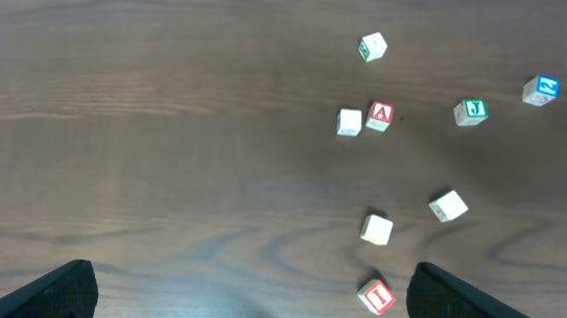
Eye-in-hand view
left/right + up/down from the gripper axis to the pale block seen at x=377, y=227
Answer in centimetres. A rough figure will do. 17 right / 21 down
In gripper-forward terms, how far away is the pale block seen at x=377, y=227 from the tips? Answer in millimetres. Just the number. 291
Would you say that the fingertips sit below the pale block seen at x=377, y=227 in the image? yes
